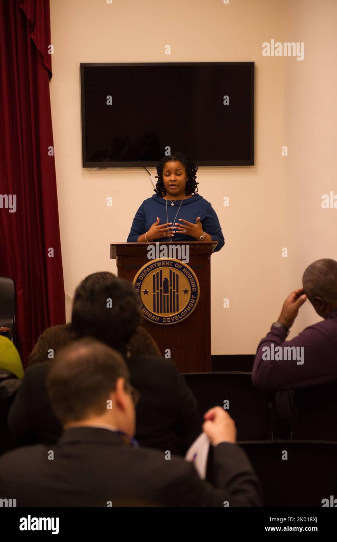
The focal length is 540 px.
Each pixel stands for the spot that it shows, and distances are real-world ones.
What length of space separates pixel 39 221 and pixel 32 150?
653 millimetres

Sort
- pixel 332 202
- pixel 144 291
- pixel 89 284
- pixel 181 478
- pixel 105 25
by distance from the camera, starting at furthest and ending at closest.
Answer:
pixel 105 25 → pixel 332 202 → pixel 144 291 → pixel 89 284 → pixel 181 478

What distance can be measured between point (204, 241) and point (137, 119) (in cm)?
224

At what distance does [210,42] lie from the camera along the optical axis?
5031mm

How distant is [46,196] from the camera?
16.2ft

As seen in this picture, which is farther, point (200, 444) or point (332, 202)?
point (332, 202)

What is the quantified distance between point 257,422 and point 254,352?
3238mm

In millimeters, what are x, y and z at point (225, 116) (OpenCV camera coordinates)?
(535, -1441, 5059)

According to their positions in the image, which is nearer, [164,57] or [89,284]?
[89,284]

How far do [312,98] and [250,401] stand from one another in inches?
119

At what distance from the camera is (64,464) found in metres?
0.98

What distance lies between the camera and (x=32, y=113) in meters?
4.89

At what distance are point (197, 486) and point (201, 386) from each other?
3.52 ft

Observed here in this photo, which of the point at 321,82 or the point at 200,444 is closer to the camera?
the point at 200,444

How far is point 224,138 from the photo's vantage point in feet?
16.6

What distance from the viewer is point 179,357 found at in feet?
10.5

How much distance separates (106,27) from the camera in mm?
4992

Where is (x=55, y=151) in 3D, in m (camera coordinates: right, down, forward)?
(-1.05, -1.11, 5.05)

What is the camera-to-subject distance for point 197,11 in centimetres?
502

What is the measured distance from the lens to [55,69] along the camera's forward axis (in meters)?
4.99

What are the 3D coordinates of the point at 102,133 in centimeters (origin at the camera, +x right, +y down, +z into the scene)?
(-61, -127, 501)

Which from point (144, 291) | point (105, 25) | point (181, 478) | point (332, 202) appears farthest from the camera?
point (105, 25)

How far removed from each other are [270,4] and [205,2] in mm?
613
